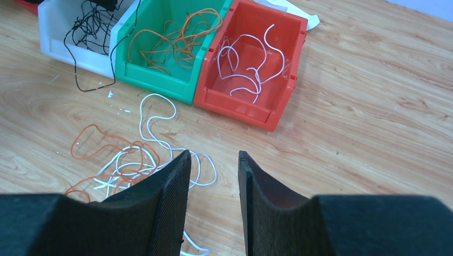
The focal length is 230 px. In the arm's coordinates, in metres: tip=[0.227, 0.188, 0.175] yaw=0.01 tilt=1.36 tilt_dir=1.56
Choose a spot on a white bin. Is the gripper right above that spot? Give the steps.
White bin: at (59, 12)
Spot straight below the gripper: (209, 202)
Gap right in the image ≈ -0.231 m
Gap up in the image ≈ 0.250 m
Image right, in the arm's axes = (cos(yaw), sin(yaw)) = (cos(0.01), sin(0.01)) = (1.000, 0.010)
Image up, in the arm's axes = (-sin(yaw), cos(yaw)) = (-0.010, 1.000)
Move = gap right * image right + gap up * image up = -0.231 * (1.000, 0.010) + 0.250 * (-0.010, 1.000) = (-0.234, 0.248) m
New position = tip + move = (0.227, 0.188) + (-0.234, 0.248) = (-0.007, 0.436) m
Distance to move = sqrt((-0.234)^2 + 0.248^2) = 0.341 m
Lined up (within 0.02 m)? 0.341 >= 0.02, so no
